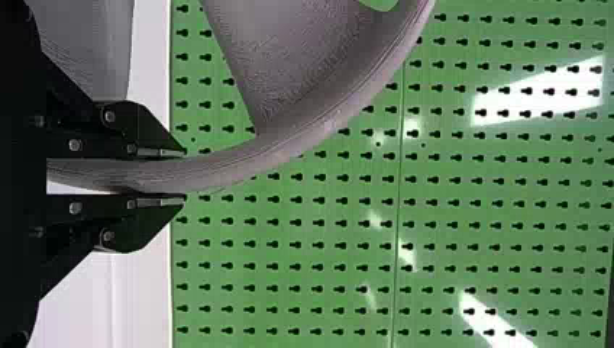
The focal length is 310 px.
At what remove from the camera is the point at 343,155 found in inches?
26.77

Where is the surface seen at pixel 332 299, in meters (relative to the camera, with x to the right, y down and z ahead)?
(0.052, 0.269, 0.685)

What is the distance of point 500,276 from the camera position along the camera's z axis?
691 mm

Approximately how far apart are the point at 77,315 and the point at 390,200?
24.33 inches

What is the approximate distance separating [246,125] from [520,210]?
62.8cm

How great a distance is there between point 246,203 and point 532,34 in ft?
2.341

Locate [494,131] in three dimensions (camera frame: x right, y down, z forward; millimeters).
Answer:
(405, -100, 675)

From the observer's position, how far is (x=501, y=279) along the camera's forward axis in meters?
0.691

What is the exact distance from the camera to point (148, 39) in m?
0.593

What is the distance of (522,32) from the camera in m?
0.664

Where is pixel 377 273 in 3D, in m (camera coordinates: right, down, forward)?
(0.151, 0.211, 0.685)

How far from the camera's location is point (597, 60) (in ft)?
2.199

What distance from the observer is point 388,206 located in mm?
680

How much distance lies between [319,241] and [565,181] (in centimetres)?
56.5

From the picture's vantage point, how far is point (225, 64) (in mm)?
657

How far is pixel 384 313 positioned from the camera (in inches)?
27.13

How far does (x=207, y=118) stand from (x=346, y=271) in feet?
1.464

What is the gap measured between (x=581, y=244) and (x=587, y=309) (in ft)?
0.488
